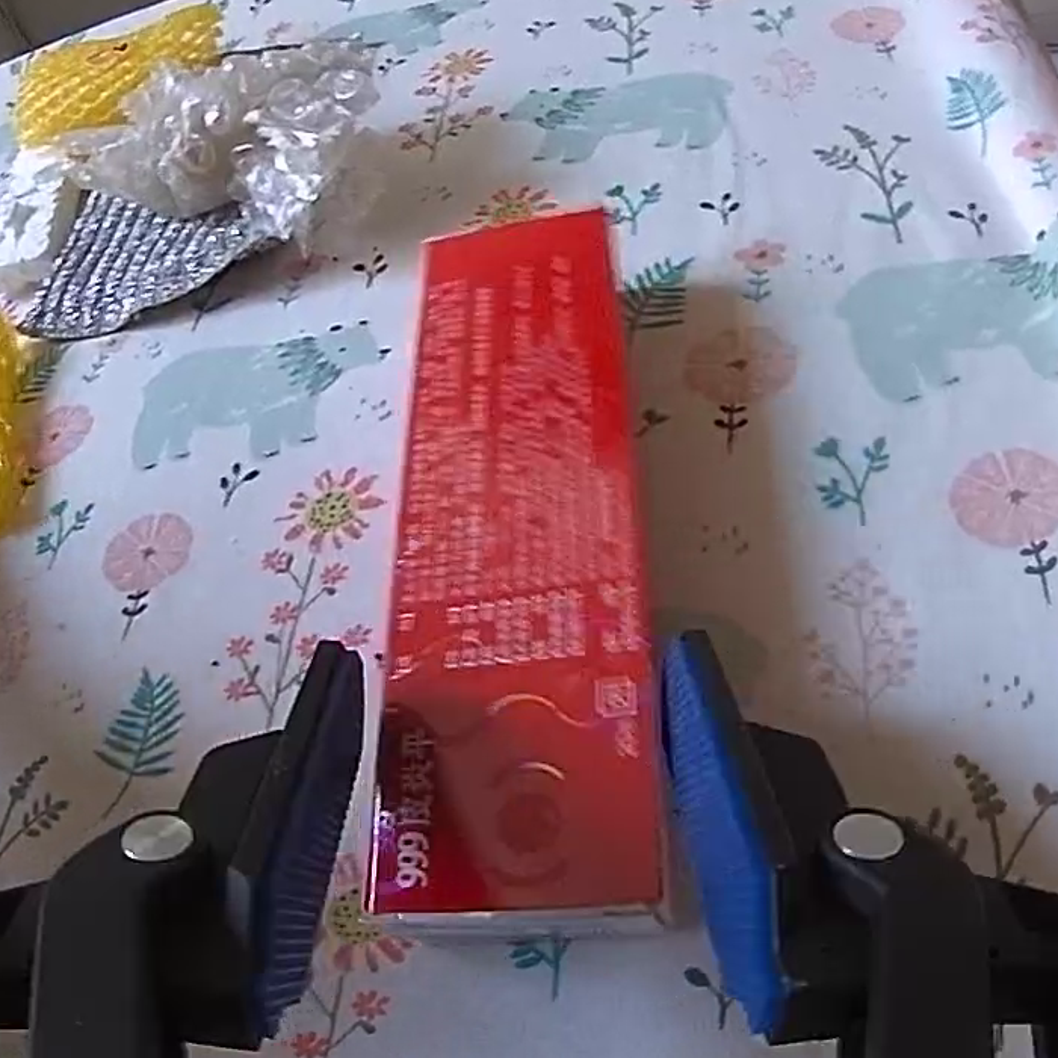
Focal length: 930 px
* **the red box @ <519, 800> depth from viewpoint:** 11.5 cm
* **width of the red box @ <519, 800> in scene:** 3.8 cm
